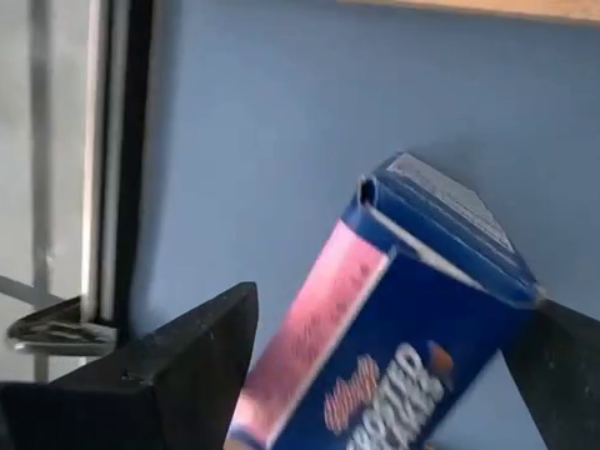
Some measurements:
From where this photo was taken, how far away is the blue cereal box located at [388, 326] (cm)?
7.5 centimetres.

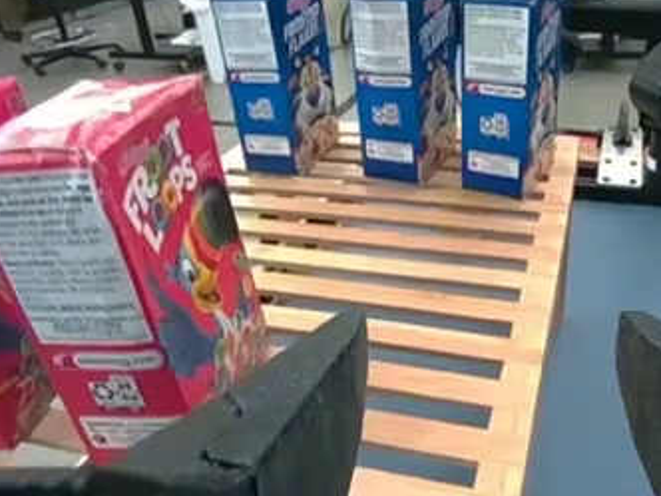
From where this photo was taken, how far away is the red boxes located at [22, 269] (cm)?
19.4 centimetres.

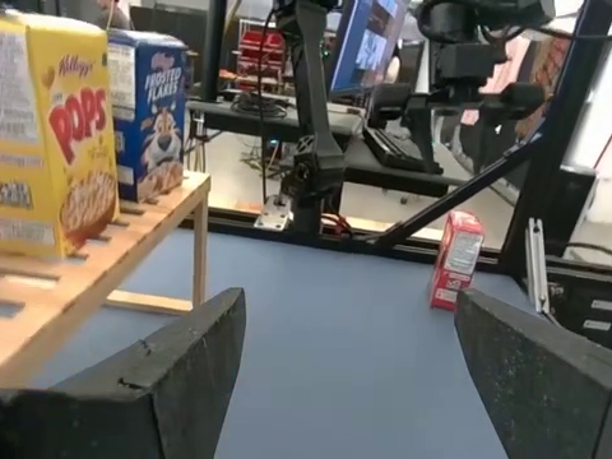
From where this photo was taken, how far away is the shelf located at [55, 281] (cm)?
21.8 centimetres.

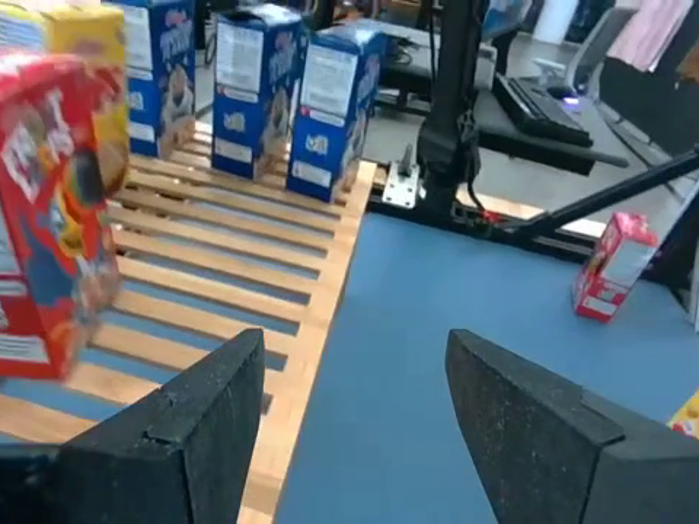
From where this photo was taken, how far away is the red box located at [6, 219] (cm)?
14.6 centimetres.

